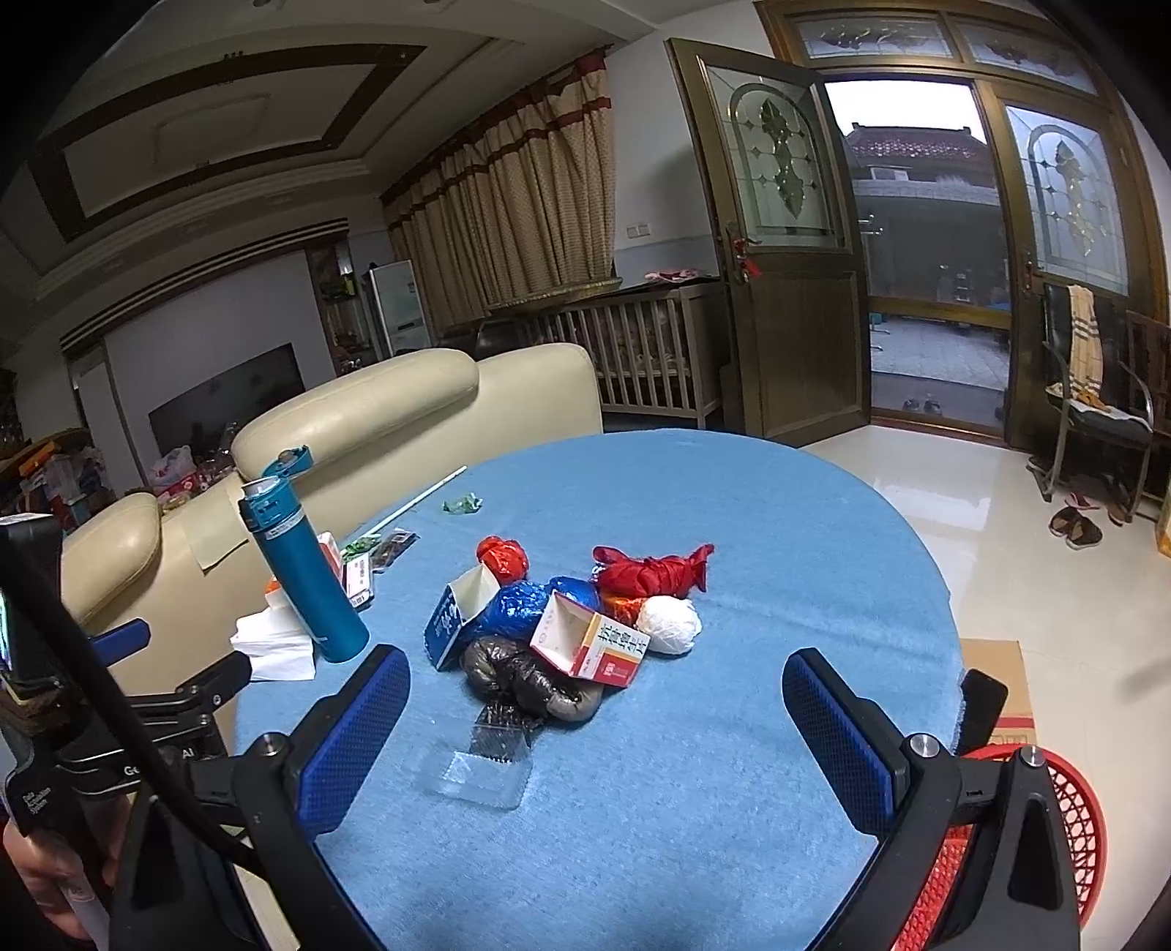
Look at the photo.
the small carton near 587,645 observed depth	299 mm.
true width of the small carton near 587,645	47 mm.
